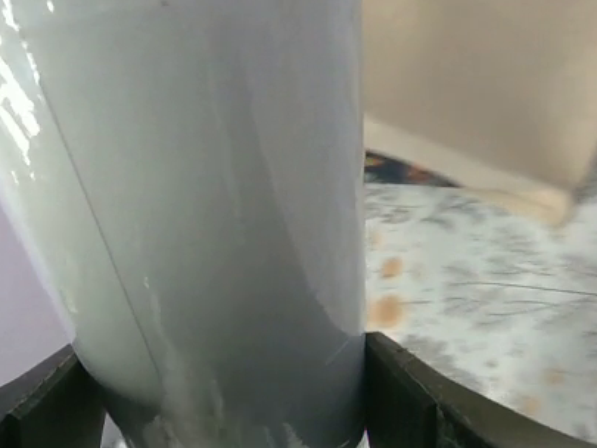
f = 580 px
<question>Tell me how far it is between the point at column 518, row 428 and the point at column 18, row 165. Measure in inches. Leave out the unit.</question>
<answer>3.2</answer>
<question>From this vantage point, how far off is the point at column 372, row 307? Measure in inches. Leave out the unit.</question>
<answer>20.3</answer>
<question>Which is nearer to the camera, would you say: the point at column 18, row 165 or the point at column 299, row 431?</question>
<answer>point at column 18, row 165</answer>
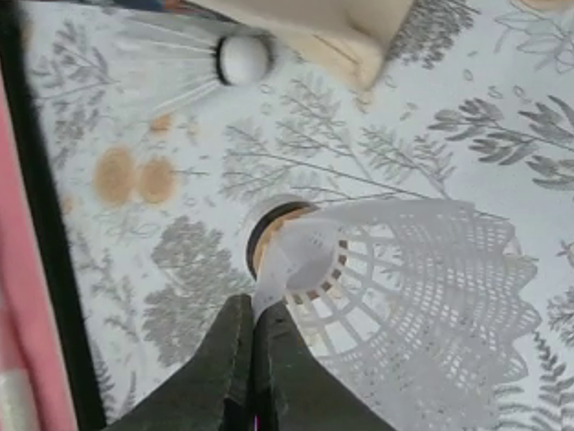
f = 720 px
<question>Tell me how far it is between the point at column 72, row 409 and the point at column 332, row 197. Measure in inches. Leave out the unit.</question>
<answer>9.0</answer>
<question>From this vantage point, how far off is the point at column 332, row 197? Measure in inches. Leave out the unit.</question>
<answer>14.4</answer>
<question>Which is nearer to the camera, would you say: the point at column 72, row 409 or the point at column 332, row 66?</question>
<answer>point at column 332, row 66</answer>
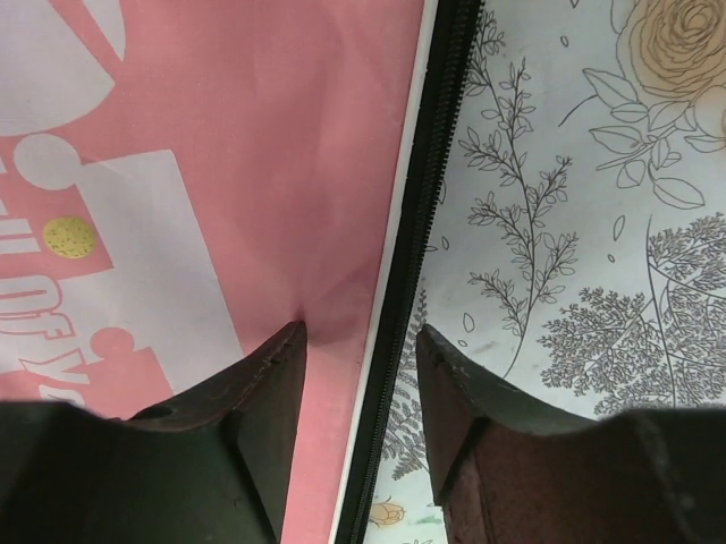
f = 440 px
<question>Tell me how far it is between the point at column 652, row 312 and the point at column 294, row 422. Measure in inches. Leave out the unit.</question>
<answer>5.3</answer>
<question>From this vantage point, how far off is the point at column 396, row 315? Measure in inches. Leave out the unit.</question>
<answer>6.0</answer>
